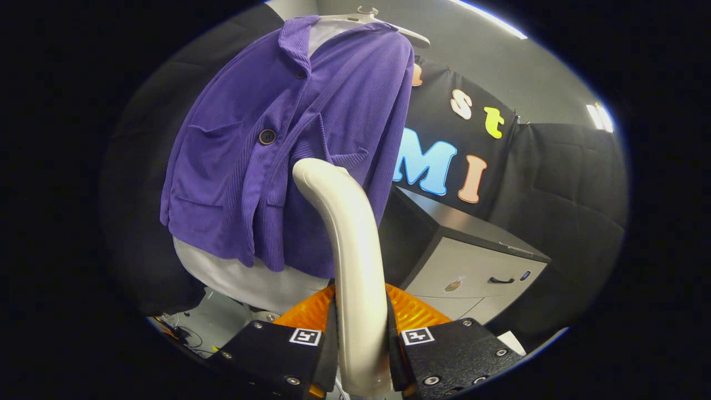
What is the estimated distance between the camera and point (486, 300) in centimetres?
35.3

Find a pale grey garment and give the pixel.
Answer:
(250,277)

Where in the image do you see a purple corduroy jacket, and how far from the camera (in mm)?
(289, 144), 187 mm

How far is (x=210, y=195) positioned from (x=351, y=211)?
22.9 centimetres

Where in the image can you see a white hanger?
(383, 22)

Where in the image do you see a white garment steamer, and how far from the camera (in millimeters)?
(350,233), 115 millimeters

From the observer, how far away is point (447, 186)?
0.87 m

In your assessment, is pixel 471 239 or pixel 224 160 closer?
pixel 224 160

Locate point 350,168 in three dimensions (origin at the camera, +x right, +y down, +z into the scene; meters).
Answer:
(-0.012, -0.055, 0.218)

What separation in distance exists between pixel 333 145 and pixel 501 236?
1.461 feet

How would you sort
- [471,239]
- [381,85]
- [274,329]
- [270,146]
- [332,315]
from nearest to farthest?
[274,329]
[332,315]
[270,146]
[381,85]
[471,239]

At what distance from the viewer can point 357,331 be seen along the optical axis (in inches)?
3.20

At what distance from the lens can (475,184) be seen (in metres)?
0.90

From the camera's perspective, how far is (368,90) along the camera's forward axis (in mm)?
213

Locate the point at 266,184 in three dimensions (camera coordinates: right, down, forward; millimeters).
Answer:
(-104, -29, 184)

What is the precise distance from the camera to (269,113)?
7.00 inches

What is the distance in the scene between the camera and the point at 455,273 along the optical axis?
277 millimetres

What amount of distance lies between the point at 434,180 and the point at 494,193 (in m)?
0.51

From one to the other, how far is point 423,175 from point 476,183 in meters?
0.38

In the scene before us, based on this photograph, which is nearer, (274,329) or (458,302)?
(274,329)

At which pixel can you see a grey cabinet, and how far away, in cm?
[472, 261], 27.0 cm

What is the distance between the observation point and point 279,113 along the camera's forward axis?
0.598ft
